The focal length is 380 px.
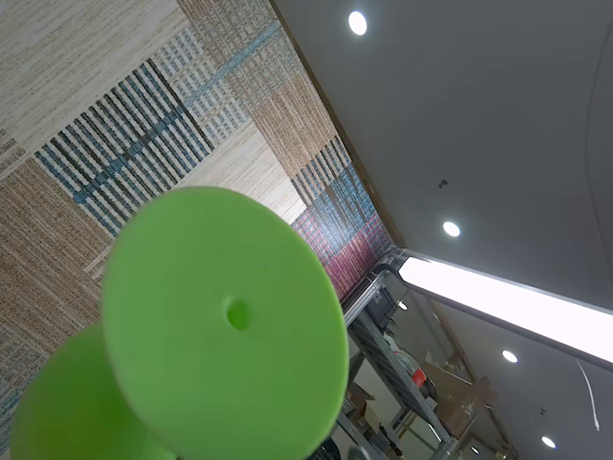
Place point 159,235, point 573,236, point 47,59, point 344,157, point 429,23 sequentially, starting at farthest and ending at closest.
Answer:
point 573,236
point 429,23
point 344,157
point 47,59
point 159,235

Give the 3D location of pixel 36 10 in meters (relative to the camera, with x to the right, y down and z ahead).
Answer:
(-0.361, -0.274, 0.492)

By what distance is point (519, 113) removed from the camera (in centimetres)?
182.9

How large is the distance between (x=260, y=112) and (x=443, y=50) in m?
1.499

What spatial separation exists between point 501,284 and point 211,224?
70.0 centimetres

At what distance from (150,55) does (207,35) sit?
0.317 ft

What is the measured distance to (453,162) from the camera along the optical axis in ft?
7.650

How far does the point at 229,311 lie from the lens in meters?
0.097

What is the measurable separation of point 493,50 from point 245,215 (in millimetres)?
1918

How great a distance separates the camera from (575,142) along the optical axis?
5.734 ft

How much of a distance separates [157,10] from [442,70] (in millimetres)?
1679

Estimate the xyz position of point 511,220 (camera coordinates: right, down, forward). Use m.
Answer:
(1.162, -0.044, 2.332)

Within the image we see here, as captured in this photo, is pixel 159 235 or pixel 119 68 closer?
pixel 159 235

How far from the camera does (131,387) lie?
0.257 feet

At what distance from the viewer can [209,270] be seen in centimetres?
9.6

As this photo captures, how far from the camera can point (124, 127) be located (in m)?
0.569

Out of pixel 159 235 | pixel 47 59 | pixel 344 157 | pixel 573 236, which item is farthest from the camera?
pixel 573 236

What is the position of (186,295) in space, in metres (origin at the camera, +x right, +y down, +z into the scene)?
(-0.030, 0.015, 0.090)

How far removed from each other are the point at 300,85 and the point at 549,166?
1653 mm

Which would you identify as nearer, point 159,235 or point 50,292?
point 159,235

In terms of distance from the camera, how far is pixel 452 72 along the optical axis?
6.294ft

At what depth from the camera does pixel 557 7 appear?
4.756ft

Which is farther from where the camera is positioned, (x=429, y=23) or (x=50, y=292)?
(x=429, y=23)
